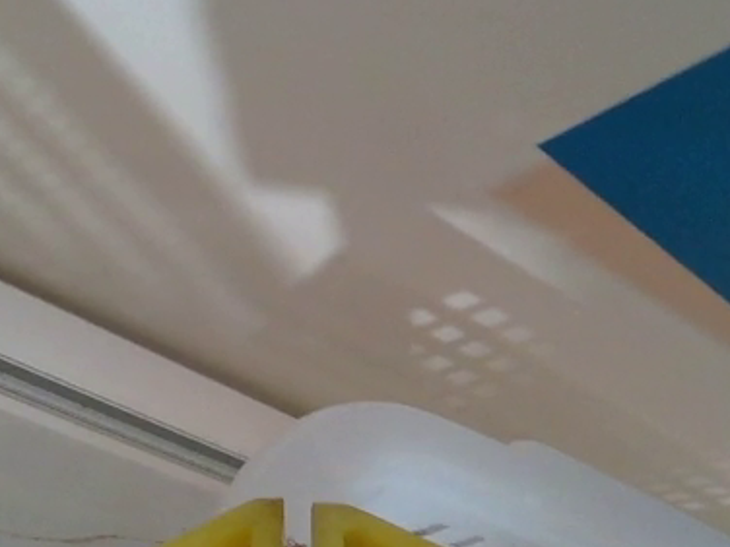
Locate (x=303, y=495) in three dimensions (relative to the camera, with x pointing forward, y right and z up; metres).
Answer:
(0.114, -0.009, -0.033)

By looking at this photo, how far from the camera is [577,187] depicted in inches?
6.04

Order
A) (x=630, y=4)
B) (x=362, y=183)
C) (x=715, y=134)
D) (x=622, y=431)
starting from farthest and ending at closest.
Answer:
(x=622, y=431) > (x=362, y=183) > (x=715, y=134) > (x=630, y=4)

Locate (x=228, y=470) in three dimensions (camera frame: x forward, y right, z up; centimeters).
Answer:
(23.8, -4.3, -6.2)

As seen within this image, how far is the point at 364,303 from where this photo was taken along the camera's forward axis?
0.661ft

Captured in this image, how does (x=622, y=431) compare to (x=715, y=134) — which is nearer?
(x=715, y=134)

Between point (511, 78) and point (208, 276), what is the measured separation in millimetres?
101

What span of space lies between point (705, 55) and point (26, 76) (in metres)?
0.121

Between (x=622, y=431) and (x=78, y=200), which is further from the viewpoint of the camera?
(x=622, y=431)

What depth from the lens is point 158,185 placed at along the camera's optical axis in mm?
169

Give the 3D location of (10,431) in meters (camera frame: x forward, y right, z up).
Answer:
(0.185, -0.090, -0.040)

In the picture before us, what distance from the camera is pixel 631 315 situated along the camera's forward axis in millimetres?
190

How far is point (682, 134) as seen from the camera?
0.138 metres

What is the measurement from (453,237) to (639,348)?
65 mm

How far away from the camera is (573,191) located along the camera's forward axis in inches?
6.07

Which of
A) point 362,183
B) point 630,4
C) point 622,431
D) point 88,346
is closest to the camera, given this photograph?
point 630,4

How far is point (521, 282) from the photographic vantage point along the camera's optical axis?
0.184m

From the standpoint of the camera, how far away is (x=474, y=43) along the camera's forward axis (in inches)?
4.97

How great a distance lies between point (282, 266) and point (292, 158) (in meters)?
0.041

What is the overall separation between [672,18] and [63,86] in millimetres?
109

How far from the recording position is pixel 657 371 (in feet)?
0.694

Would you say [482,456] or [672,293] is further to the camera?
[672,293]

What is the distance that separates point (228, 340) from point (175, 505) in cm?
5.0
